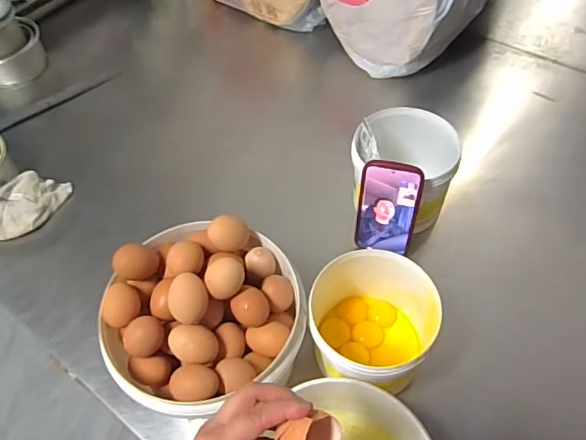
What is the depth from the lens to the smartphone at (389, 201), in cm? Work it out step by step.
Edge pixels: (395, 162), (381, 250)
True span parallel to the image plane ≈ 12.6 cm
Span in the image = √((395 − 381)² + (250 − 162)²) = 89 px
Focal length ≈ 490 px
Depth = focal length × true span / span in the image = 490 × 12.6 / 89 = 69.4 cm
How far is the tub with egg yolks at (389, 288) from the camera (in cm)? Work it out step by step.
Edge pixels: (384, 251), (385, 391)
True span parallel to the image plane ≈ 18.0 cm
Span in the image = √((385 − 384)² + (391 − 251)²) = 140 px
Depth = focal length × true span / span in the image = 490 × 18.0 / 140 = 63.0 cm
